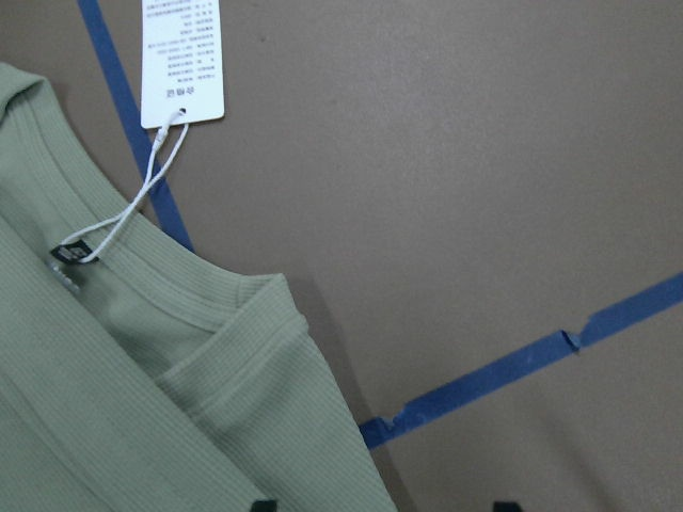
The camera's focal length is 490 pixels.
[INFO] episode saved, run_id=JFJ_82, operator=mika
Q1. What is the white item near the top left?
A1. A paper hang tag

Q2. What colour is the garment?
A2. The garment is a pale, muted green.

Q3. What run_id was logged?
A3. JFJ_82

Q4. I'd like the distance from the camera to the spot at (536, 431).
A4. 0.181 m.

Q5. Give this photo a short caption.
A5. Tagged garment on a taped surface

